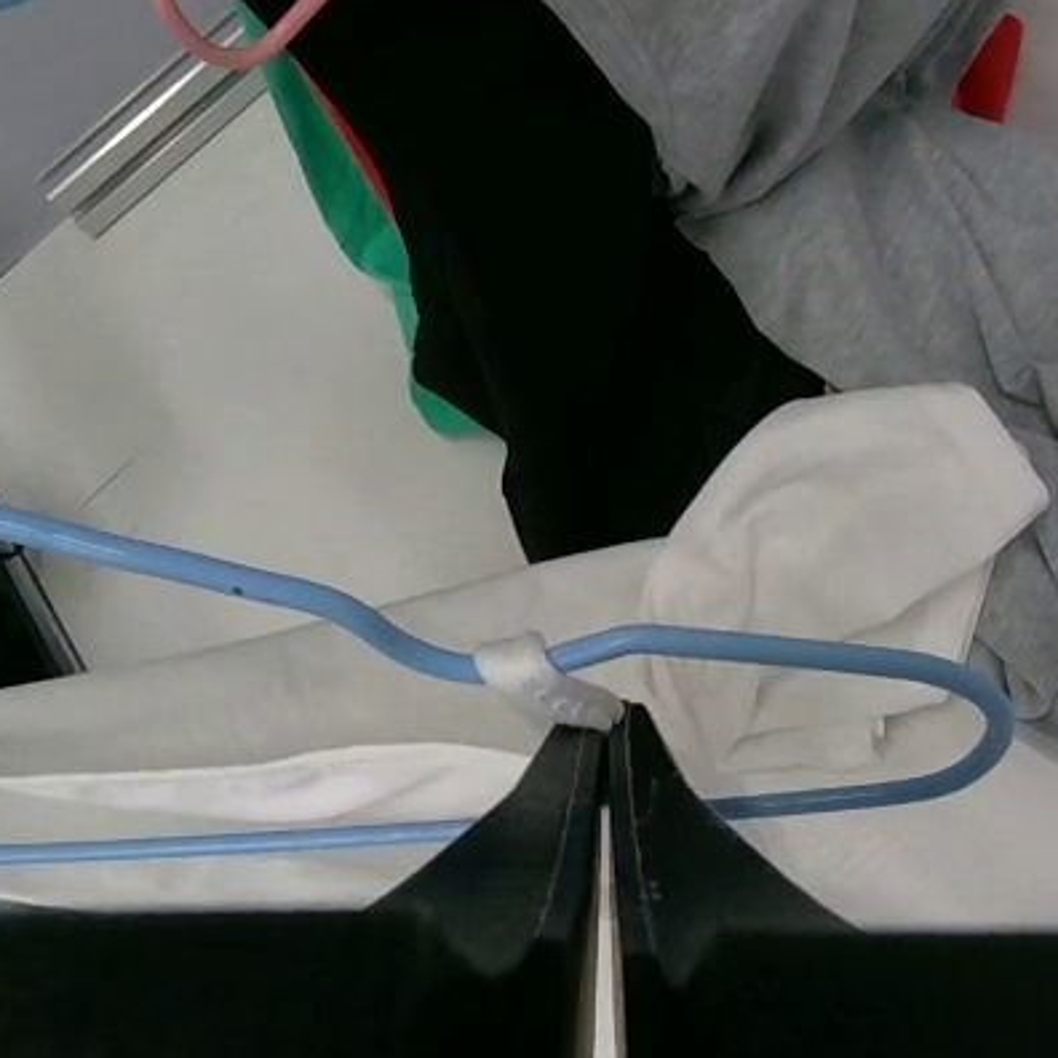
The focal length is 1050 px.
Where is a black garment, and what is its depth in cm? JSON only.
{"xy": [583, 329], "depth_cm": 37.7}
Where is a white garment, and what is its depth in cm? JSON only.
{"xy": [856, 522], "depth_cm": 37.0}
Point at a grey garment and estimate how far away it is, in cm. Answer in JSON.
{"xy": [891, 233], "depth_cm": 41.1}
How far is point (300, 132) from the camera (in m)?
0.447
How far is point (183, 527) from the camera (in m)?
0.562
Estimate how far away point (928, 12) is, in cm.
36.6
